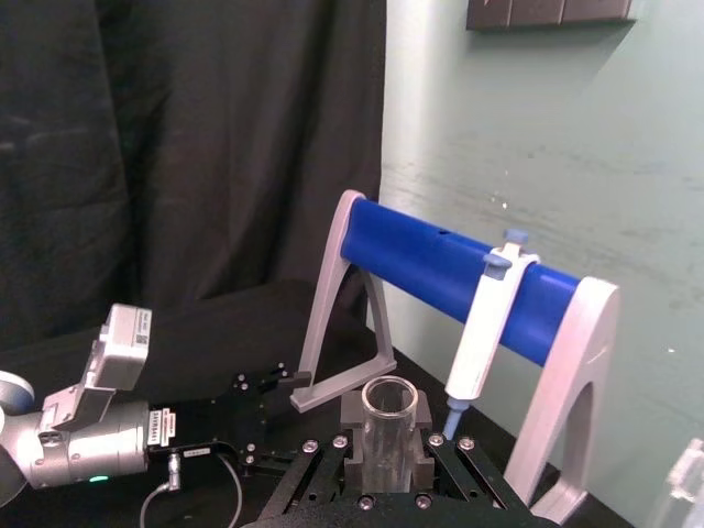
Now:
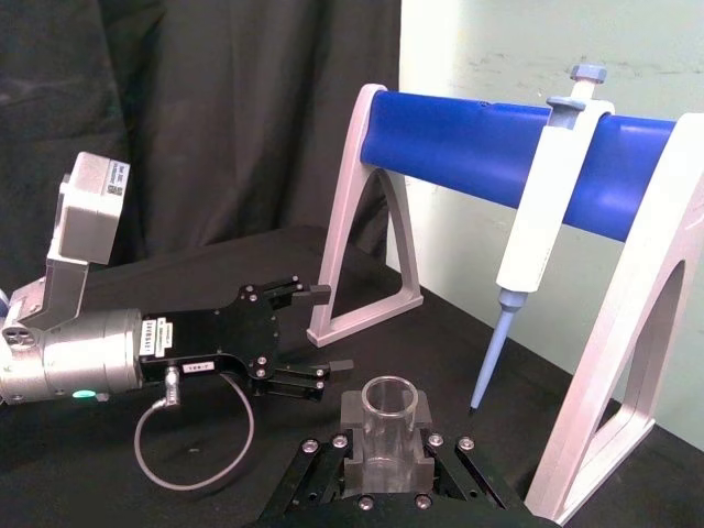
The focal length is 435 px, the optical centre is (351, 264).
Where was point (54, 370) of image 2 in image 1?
[76, 461]
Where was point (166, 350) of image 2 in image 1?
[170, 439]
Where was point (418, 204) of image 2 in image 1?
hidden
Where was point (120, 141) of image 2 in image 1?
[123, 208]
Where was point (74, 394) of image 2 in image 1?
[90, 479]
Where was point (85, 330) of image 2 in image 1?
[103, 427]
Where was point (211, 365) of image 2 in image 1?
[208, 450]
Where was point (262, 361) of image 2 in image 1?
[251, 448]
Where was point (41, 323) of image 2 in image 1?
[70, 427]
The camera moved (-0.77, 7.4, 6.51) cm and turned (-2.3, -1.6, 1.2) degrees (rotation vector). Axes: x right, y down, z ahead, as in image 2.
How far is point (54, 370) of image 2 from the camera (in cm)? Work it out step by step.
In image 1: (76, 461)
Lens distortion: small
Without the rotation = (76, 461) rotated by (2.3, 1.6, -1.2) degrees = (101, 443)
Parallax in y = 443 - 370 = 73 px
Pixels from centre = 443 - 264 = 179 px
Depth = (focal length · move down - pixels from centre · move ahead) / parallax = (435 · 7.4 - 179 · 6.51) / 73 = (3219 - 1165.29) / 73 = 2053.71 / 73 = 28.1 cm
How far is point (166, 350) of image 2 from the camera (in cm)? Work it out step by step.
In image 1: (170, 439)
Lens distortion: small
Without the rotation = (170, 439) rotated by (2.3, 1.6, -1.2) degrees = (190, 421)
Parallax in y = 421 - 350 = 71 px
Pixels from centre = 421 - 264 = 157 px
Depth = (focal length · move down - pixels from centre · move ahead) / parallax = (435 · 7.4 - 157 · 6.51) / 71 = (3219 - 1022.07) / 71 = 2196.93 / 71 = 30.9 cm
